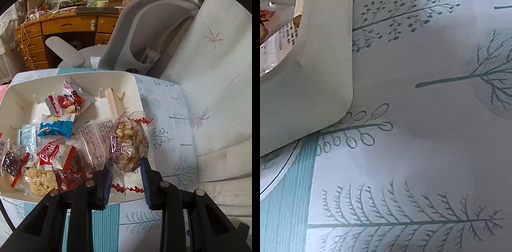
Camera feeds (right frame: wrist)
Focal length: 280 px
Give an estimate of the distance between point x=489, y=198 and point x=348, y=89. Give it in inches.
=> Somewhere around 5.5 inches.
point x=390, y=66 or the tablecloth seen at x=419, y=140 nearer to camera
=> The tablecloth seen at x=419, y=140, I think.
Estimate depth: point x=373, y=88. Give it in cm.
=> It's roughly 24.1 centimetres from the lens.
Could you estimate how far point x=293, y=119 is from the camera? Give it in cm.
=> 21.6 centimetres or so.
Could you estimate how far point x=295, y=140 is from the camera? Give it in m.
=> Approximately 0.255 metres.
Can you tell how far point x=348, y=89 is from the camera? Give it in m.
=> I'd say 0.233 metres.
